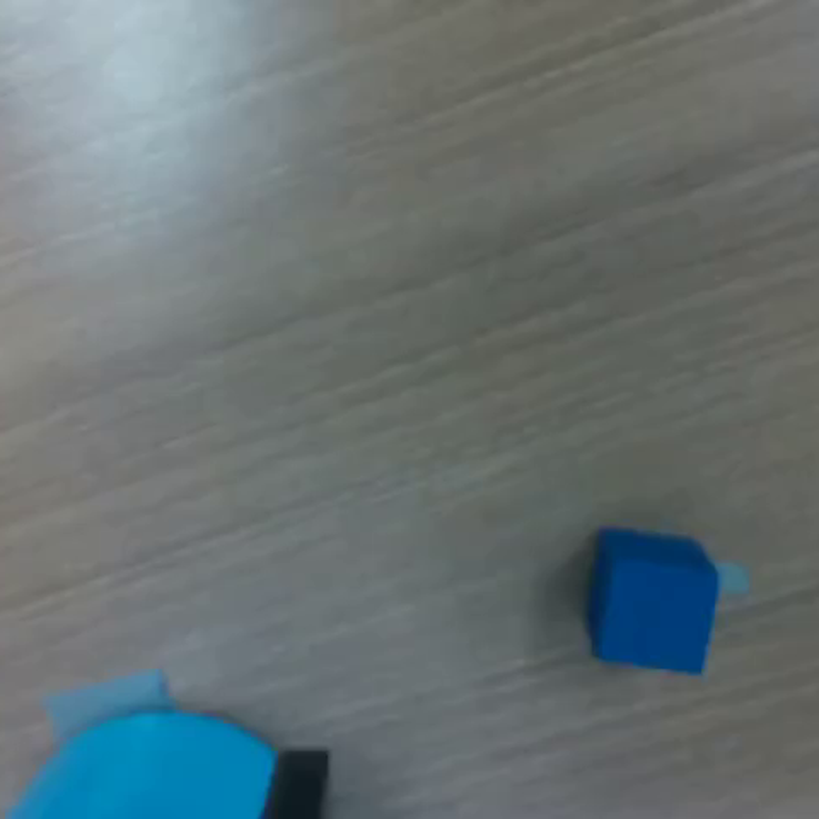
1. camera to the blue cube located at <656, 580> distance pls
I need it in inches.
Its depth is about 9.6 in.
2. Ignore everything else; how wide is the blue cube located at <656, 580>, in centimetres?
Something like 2.9 cm.
